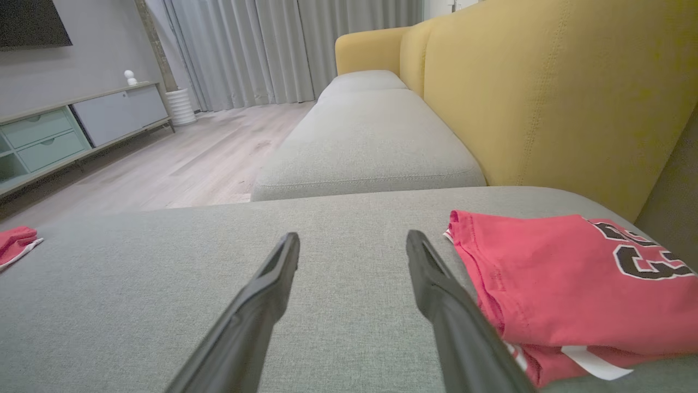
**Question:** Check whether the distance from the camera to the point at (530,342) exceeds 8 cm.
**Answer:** Yes.

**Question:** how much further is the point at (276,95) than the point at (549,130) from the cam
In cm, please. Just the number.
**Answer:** 303.9

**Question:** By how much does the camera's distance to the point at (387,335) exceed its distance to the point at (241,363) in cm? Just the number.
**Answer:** 16.4

